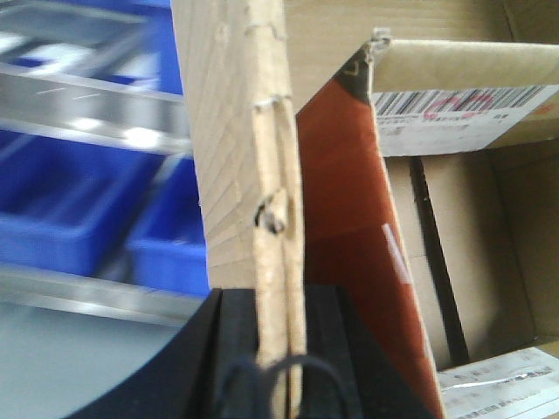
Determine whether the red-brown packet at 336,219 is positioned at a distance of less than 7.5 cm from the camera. No.
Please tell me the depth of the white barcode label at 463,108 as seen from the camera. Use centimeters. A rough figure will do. 24 cm.
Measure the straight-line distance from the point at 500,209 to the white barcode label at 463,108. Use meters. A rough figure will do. 0.13 m.
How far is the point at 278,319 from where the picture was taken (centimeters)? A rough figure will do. 8 cm.
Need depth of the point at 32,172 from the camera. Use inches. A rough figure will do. 41 in.
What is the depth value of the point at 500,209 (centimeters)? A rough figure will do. 32 cm.
